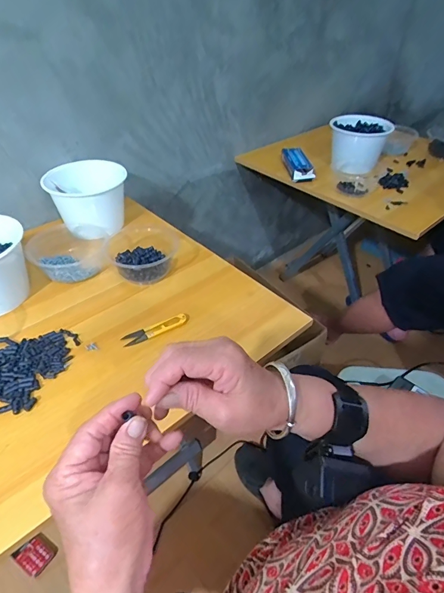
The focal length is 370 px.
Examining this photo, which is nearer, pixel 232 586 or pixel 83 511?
pixel 83 511

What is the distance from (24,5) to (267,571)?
820 millimetres

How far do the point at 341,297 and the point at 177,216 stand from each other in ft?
1.910

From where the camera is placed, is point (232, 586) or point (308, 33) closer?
point (232, 586)

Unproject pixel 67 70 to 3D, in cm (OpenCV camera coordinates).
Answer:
(-28.3, -41.4, 68.6)

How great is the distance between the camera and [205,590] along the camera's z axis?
0.709 meters

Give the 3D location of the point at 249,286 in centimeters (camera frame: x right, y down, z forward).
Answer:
(4.7, -1.7, 64.3)

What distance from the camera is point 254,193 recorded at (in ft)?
3.719

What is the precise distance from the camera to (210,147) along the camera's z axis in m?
0.964

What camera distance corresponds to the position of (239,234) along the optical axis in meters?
1.205

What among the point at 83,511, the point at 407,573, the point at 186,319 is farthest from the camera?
the point at 186,319

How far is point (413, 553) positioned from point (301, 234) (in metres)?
1.211

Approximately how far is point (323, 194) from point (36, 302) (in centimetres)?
64.6

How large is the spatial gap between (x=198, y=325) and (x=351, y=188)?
50.5cm

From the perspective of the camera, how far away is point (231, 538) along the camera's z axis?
0.784 metres

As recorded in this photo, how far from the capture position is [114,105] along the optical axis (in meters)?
0.768

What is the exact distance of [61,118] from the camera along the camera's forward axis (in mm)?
724

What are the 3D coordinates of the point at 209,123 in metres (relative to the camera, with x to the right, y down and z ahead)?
(-0.031, -0.427, 0.927)

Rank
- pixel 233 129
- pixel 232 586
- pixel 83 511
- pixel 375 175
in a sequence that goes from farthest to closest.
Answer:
pixel 233 129, pixel 375 175, pixel 232 586, pixel 83 511

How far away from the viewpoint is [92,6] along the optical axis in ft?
2.135

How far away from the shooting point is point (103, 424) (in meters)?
0.259

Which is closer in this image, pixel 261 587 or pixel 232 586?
pixel 261 587

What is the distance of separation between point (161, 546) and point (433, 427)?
0.698 m
